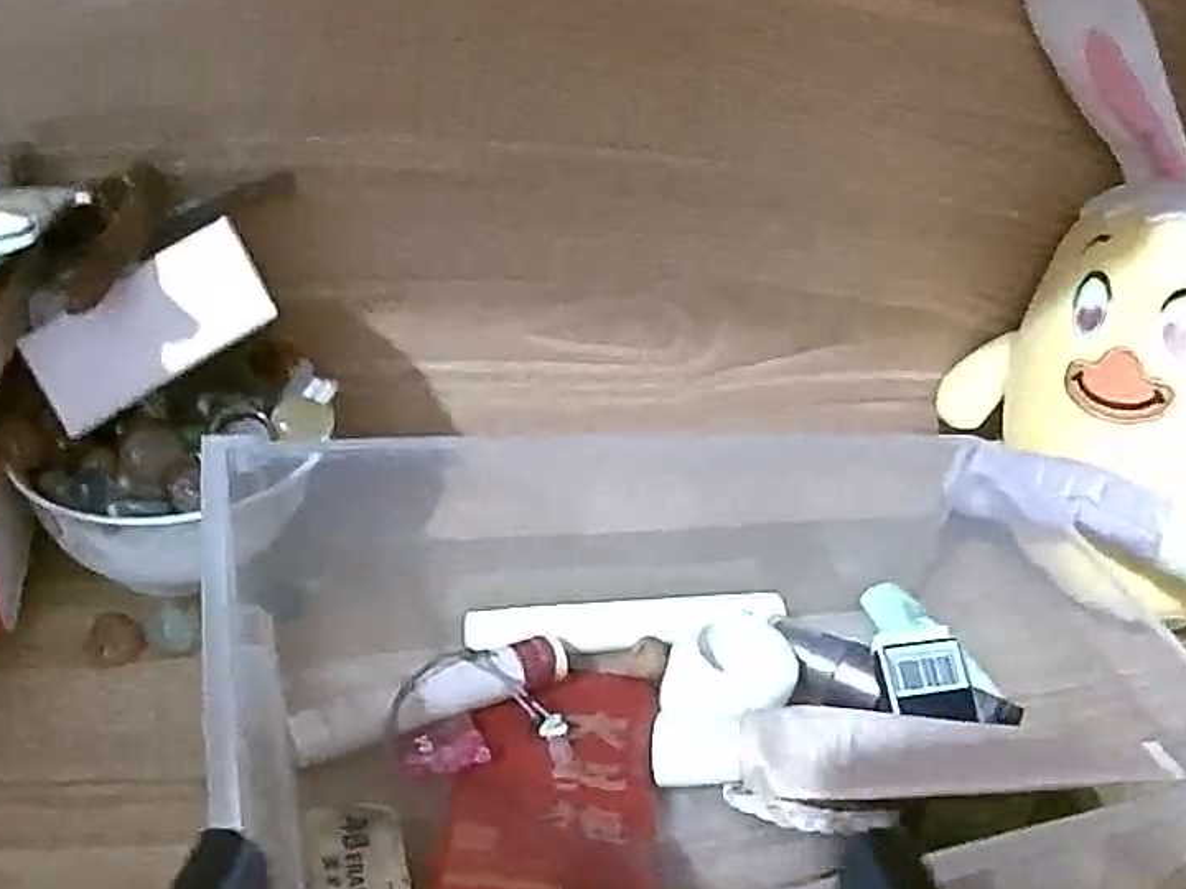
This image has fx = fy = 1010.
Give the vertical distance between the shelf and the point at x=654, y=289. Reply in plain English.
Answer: Its height is 3.1 inches.
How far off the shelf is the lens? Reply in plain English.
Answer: The camera is at 8.6 inches.
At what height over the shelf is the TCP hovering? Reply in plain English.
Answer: The tips are 4.4 inches up.
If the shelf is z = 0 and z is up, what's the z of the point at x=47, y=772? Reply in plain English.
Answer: It's 0.0 inches up.
